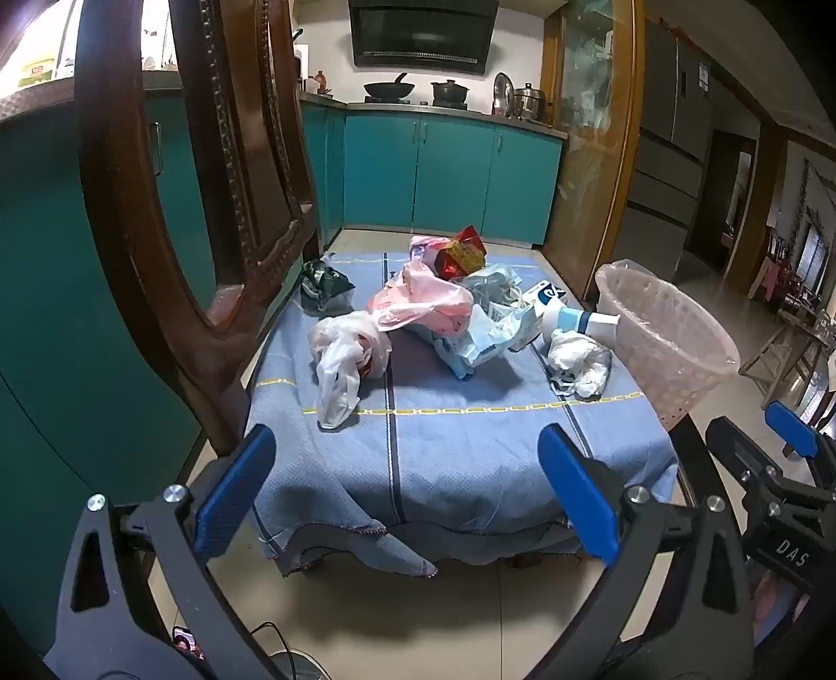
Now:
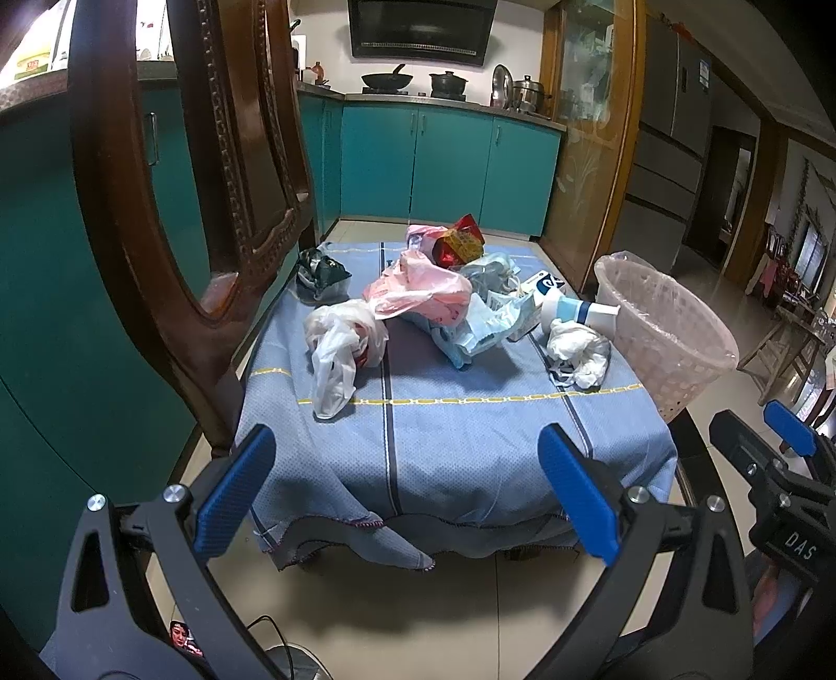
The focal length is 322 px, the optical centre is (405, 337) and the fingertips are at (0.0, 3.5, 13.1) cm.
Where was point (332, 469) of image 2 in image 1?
[336, 478]
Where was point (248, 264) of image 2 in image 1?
[253, 276]
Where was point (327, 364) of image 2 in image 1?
[332, 375]
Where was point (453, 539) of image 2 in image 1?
[455, 546]
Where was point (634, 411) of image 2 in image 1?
[634, 419]
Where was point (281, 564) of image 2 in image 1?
[286, 571]
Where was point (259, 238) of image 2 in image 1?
[264, 250]
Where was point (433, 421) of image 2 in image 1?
[436, 431]
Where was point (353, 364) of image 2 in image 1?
[356, 375]
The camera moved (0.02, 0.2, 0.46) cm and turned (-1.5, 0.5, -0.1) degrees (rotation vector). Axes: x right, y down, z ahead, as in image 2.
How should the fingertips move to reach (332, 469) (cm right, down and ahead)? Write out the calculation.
Same point in image 1: (336, 478)
Lens distortion: small
With the camera's turn undone = (336, 478) rotated by (1.5, -0.5, 0.1) degrees = (334, 468)
Parallax in x = 334 - 332 = 2 px, too small to triangulate
Estimated depth ≈ 21.3 cm
Right of the camera ≈ -5.3 cm
Down from the camera ≈ 9.5 cm
Offset = (right, down, depth) - fingertips = (-5.3, 9.5, 21.3) - (0.0, 3.5, 13.1) = (-5.3, 6.0, 8.2) cm
Between the fingers? no
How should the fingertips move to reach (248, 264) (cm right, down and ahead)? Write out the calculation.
Same point in image 1: (253, 276)
Lens distortion: too large to triangulate
Estimated depth ≈ 24.4 cm
Right of the camera ≈ -13.2 cm
Down from the camera ≈ -6.2 cm
Offset = (right, down, depth) - fingertips = (-13.2, -6.2, 24.4) - (0.0, 3.5, 13.1) = (-13.2, -9.7, 11.3) cm
Between the fingers? no
